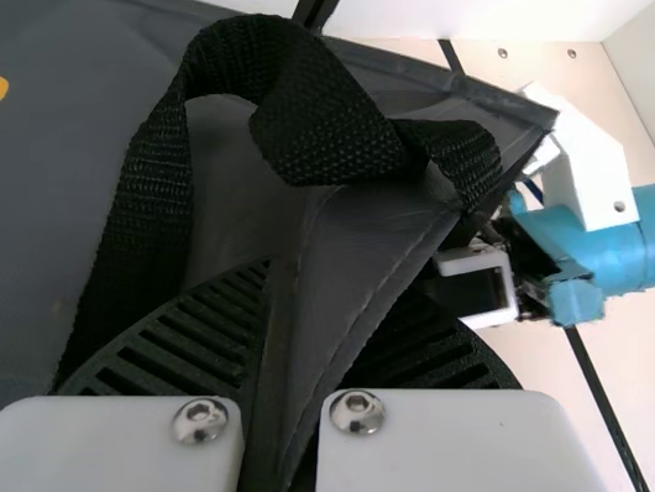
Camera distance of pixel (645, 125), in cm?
Roughly 65.1 centimetres.
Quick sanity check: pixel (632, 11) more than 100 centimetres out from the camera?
No.
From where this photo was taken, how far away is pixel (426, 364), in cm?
Roughly 8.8 centimetres.
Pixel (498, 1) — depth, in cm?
Roughly 50.7 centimetres.
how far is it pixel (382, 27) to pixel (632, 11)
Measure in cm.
Roughly 38.7 centimetres.
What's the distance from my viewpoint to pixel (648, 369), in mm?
Roughly 503 millimetres.
